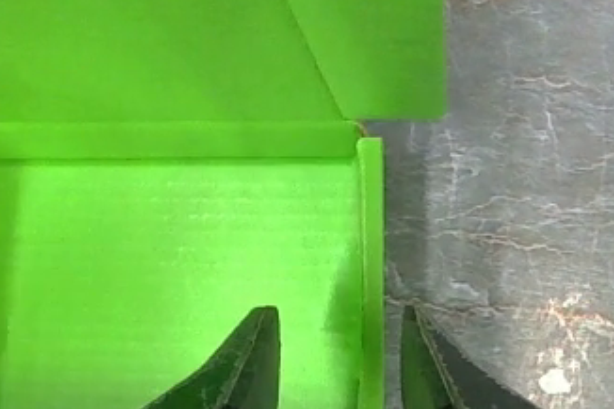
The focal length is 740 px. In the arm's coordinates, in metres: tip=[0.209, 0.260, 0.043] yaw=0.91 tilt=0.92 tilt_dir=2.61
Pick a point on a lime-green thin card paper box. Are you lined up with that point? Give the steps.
Lime-green thin card paper box: pixel (108, 66)
Where the gripper would land if lowered vertically: (358, 315)
Error right in the image ≈ -0.035 m
Error up in the image ≈ 0.047 m
Image right, in the arm's axes = (cos(yaw), sin(yaw)) = (cos(0.91), sin(0.91)) = (0.614, 0.790)
Image up, in the arm's axes = (-sin(yaw), cos(yaw)) = (-0.790, 0.614)
Move = error right × image right + error up × image up = -0.035 × (0.614, 0.790) + 0.047 × (-0.790, 0.614) = (-0.059, 0.001) m
Target = tip + move = (0.209, 0.260) + (-0.059, 0.001) = (0.150, 0.261) m
Length of the move = √((-0.059)² + 0.001²) = 0.059 m
Lined up (within 0.02 m)? 0.059 ≥ 0.02, so no
